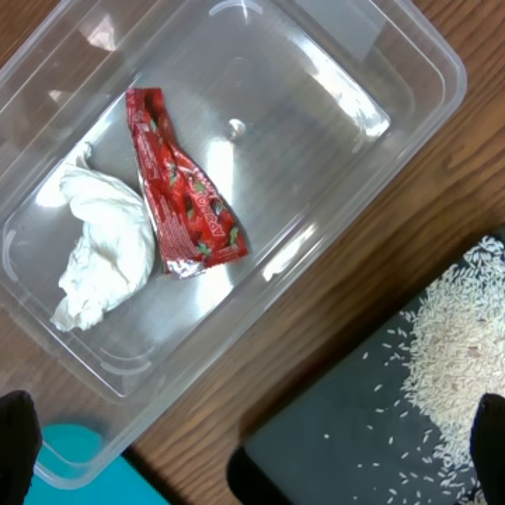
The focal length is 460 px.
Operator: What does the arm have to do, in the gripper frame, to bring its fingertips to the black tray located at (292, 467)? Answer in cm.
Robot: Measured from the fingertips in the gripper frame, the black tray located at (292, 467) lies 3.0 cm to the right, 23.1 cm down and 18.1 cm forward.
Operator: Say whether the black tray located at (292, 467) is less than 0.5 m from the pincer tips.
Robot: Yes
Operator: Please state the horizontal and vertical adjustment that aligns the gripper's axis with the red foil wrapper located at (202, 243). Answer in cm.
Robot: Move 3.6 cm to the left and 5.4 cm down.
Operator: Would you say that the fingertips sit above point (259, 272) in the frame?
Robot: No.
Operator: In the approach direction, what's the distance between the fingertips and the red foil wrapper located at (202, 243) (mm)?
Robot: Looks like 214 mm.
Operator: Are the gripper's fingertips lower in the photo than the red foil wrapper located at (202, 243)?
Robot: Yes.
